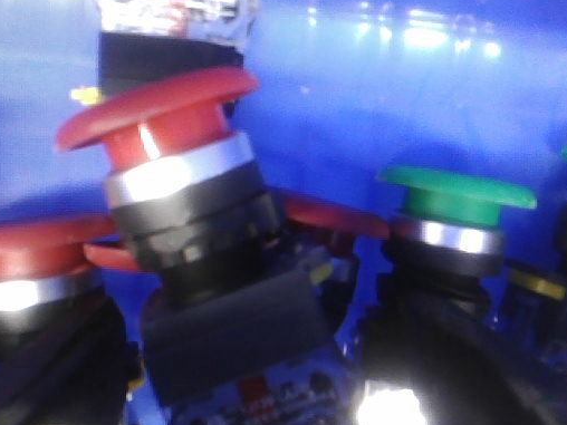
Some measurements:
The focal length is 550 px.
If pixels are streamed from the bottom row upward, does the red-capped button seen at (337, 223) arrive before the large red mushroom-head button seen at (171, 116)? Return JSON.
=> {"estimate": "yes"}
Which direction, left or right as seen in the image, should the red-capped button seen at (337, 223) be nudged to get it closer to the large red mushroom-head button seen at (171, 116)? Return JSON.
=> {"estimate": "left"}
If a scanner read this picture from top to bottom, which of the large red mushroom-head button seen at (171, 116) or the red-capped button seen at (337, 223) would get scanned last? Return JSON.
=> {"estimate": "the red-capped button"}
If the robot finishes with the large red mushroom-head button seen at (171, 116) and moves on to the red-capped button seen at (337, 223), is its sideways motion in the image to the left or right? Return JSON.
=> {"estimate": "right"}
